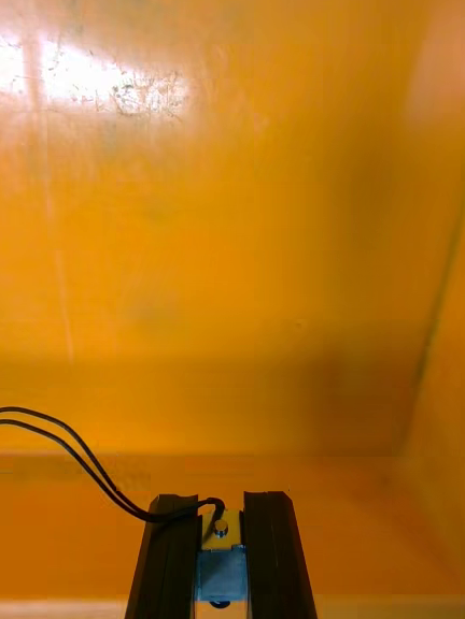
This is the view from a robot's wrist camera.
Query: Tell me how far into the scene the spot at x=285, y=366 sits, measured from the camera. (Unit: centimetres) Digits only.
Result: 18.1
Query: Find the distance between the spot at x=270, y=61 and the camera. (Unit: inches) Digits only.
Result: 5.3
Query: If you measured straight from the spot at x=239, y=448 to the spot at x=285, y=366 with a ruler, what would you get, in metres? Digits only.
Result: 0.049
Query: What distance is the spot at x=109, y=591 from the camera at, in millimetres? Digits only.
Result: 147
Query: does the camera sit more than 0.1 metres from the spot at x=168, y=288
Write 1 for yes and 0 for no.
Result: 1
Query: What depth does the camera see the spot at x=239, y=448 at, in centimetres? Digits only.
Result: 19.8
